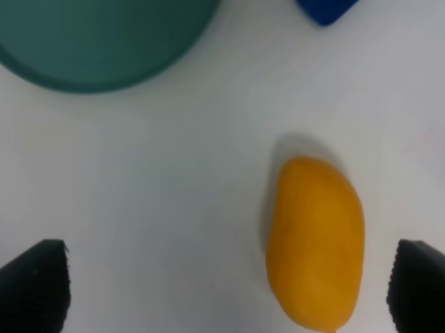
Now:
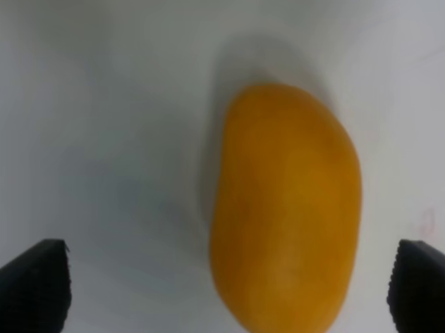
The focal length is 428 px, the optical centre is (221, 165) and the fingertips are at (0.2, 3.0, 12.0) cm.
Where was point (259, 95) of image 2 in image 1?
[302, 162]
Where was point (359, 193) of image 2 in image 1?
[364, 226]
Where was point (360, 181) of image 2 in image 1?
[365, 218]
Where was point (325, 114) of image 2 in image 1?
[340, 177]
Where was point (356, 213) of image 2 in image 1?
[363, 238]
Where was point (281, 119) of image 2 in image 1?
[314, 175]
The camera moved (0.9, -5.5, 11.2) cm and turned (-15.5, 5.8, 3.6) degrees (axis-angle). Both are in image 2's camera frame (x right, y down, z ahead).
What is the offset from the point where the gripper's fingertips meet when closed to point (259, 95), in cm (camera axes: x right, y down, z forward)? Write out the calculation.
Same point in image 1: (302, 162)
Lens distortion: small
Without the rotation = (302, 162) rotated by (15.5, -5.8, -3.6) degrees = (256, 40)
Disparity in y = 40 - 95 = -55 px
Pixels from centre = 40 - 165 = -125 px
Depth = (focal length * move down - pixels from centre * move ahead) / disparity = (428 * (-5.5) - (-125) * 11.2) / (-55) = (-2354 - (-1400)) / (-55) = -954 / (-55) = 17.3 cm
Right of the camera = (x - centre x) * depth / focal length = (259 - 221) * 17.3 / 428 = 1.5 cm
Down from the camera = (y - centre y) * depth / focal length = (95 - 165) * 17.3 / 428 = -2.8 cm
Offset = (right, down, depth) - fingertips = (1.5, -2.8, 17.3) - (0.2, 3.0, 12.0) = (1.3, -5.8, 5.3) cm
Between the fingers? no
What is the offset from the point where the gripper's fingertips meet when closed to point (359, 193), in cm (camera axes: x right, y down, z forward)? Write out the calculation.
Same point in image 1: (364, 226)
Lens distortion: small
Without the rotation = (364, 226) rotated by (15.5, -5.8, -3.6) degrees = (317, 102)
Disparity in y = 102 - 193 = -91 px
Pixels from centre = 102 - 165 = -63 px
Depth = (focal length * move down - pixels from centre * move ahead) / disparity = (428 * (-5.5) - (-63) * 11.2) / (-91) = (-2354 - (-705.6)) / (-91) = -1648.4 / (-91) = 18.1 cm
Right of the camera = (x - centre x) * depth / focal length = (359 - 221) * 18.1 / 428 = 5.8 cm
Down from the camera = (y - centre y) * depth / focal length = (193 - 165) * 18.1 / 428 = 1.2 cm
Offset = (right, down, depth) - fingertips = (5.8, 1.2, 18.1) - (0.2, 3.0, 12.0) = (5.6, -1.8, 6.1) cm
Between the fingers? no
